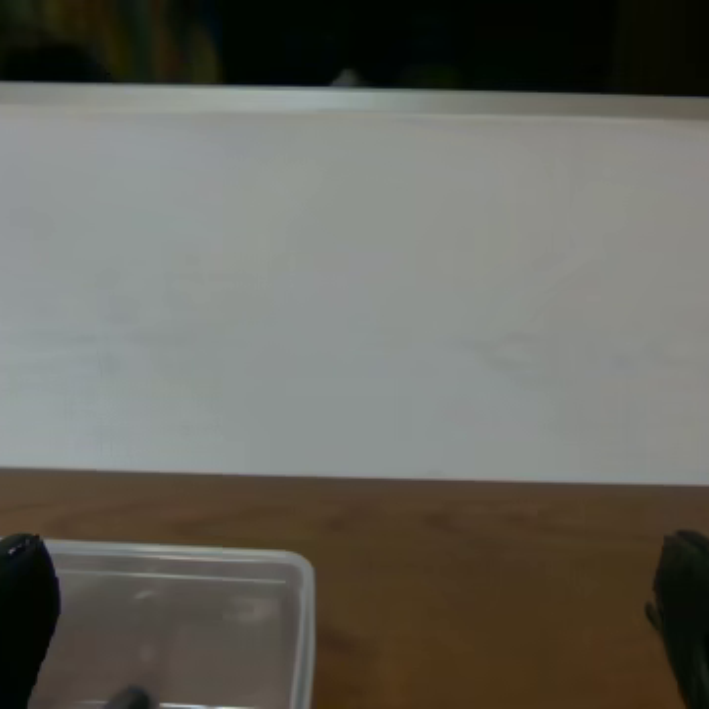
(1) Is the container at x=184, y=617 to the gripper's left or to its right?
1. right 2. left
Solution: 2
(2) What up/down adjustment of the end effector, in its own frame, centers it on the container?
1. 208 mm down 2. 208 mm up
Solution: 1
(3) After a 80 mm push forward along its pointing axis, is the end effector still shy of the container?
1. Yes 2. No
Solution: 1
